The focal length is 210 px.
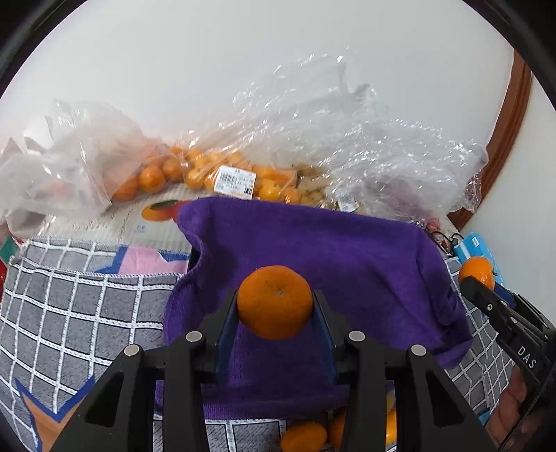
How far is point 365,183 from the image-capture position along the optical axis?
0.272 m

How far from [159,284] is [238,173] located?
6.71 inches

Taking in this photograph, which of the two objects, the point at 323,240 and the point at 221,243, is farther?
the point at 323,240

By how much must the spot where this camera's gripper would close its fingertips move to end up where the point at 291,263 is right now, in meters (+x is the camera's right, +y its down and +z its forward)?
(0.019, -0.011, 0.102)

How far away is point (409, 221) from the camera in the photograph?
306 mm

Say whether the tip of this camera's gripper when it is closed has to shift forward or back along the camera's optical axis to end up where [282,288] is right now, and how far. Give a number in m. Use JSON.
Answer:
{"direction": "back", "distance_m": 0.027}

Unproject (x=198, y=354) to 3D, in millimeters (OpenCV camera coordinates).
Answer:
(-28, 42, 68)

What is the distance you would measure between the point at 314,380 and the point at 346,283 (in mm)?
115

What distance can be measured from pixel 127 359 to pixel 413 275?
0.321 metres

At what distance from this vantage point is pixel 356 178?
273mm

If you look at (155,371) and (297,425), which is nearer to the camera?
(155,371)

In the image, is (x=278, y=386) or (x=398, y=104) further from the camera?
(x=398, y=104)

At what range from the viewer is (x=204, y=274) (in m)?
0.170

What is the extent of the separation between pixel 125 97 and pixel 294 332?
1.335ft

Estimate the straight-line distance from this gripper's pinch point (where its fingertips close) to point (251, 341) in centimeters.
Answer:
6.5

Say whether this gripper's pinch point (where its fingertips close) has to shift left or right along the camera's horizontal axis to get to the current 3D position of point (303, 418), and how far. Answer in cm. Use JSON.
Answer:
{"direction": "right", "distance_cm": 2.3}

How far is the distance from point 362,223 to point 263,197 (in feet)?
0.448

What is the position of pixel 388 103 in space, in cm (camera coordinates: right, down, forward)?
(20.8, -25.1, 28.8)

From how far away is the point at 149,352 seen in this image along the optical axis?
0.067m

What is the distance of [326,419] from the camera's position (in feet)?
0.423

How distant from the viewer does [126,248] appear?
0.648 ft

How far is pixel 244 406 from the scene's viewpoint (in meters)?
0.106

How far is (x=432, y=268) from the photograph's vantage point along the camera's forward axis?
25.1 cm

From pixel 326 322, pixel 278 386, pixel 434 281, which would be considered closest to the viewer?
pixel 326 322

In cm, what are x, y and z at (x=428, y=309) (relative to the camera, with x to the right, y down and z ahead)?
(20.9, 9.2, 22.2)

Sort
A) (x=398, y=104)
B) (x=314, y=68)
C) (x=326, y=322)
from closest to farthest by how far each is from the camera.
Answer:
(x=326, y=322)
(x=314, y=68)
(x=398, y=104)

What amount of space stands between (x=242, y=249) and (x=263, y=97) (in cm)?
19.2
